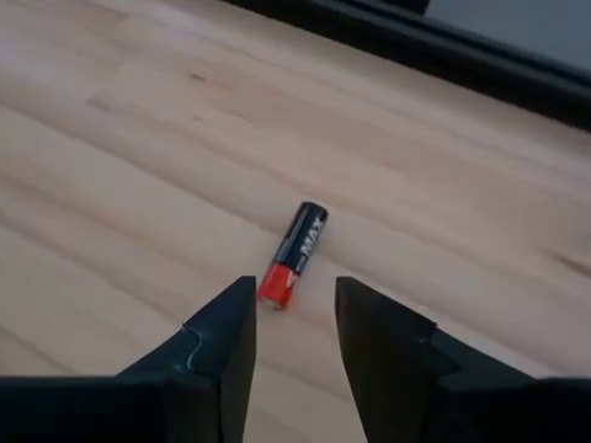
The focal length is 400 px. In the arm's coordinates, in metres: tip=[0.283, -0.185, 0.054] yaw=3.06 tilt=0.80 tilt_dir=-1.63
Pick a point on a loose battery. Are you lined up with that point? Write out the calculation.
Loose battery: at (296, 254)
Where the gripper would land if it went straight down: (284, 335)
Error right in the picture ≈ 0.005 m
Error up in the picture ≈ 0.033 m
Picture right, in the arm's axes = (cos(yaw), sin(yaw)) = (cos(3.06), sin(3.06)) = (-0.997, 0.082)
Picture up, in the arm's axes = (-sin(yaw), cos(yaw)) = (-0.082, -0.997)
Move = error right × picture right + error up × picture up = 0.005 × (-0.997, 0.082) + 0.033 × (-0.082, -0.997) = (-0.008, -0.032) m
Target = tip + move = (0.283, -0.185) + (-0.008, -0.032) = (0.275, -0.217) m
Length of the move = √((-0.008)² + (-0.032)²) = 0.033 m
Lined up (within 0.02 m)? 0.033 ≥ 0.02, so no
